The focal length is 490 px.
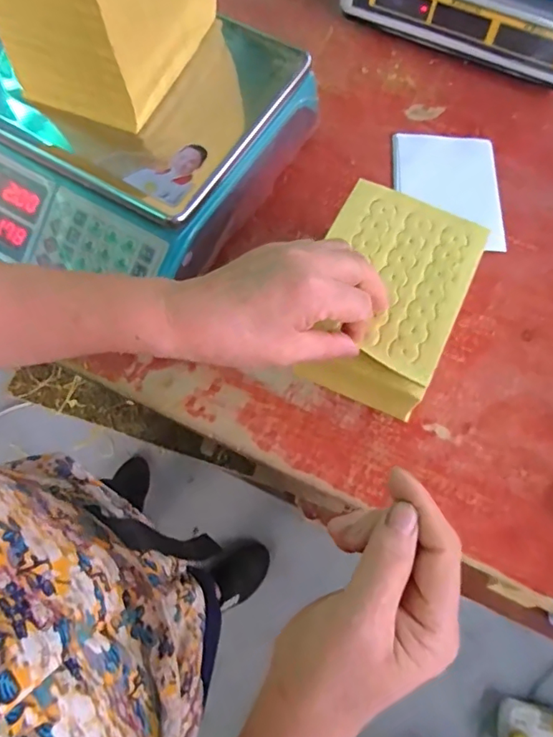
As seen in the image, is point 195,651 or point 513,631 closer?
point 195,651

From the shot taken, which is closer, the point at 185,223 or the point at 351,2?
the point at 185,223

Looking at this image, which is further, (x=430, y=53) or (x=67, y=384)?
(x=67, y=384)

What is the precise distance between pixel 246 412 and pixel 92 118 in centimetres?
29.5

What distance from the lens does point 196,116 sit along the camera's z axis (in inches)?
19.54

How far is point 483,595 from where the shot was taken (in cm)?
86.7

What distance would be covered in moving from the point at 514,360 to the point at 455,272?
0.458 feet

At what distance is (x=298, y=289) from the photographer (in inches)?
11.21

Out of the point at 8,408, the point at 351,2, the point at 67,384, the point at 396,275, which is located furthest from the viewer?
the point at 8,408

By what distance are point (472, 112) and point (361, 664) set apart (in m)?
0.591

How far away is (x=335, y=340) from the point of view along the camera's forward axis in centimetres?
32.7

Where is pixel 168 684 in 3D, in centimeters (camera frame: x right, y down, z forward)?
(-6.9, 20.7, 34.8)

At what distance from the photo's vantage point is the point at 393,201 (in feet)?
1.304

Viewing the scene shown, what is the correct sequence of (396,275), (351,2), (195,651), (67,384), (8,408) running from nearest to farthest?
(396,275), (195,651), (351,2), (67,384), (8,408)

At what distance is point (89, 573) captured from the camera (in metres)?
0.281

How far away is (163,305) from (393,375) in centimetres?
16.1

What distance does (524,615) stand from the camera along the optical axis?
33.31 inches

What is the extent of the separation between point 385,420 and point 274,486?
1.775 feet

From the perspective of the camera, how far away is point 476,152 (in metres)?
0.529

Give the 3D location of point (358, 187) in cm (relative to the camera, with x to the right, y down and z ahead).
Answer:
(7.0, -15.3, 40.4)

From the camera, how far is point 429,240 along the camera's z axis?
0.381 metres

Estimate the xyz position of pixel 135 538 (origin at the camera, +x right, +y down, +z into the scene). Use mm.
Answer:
(-112, 137, 427)

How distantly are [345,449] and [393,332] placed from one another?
0.128 metres
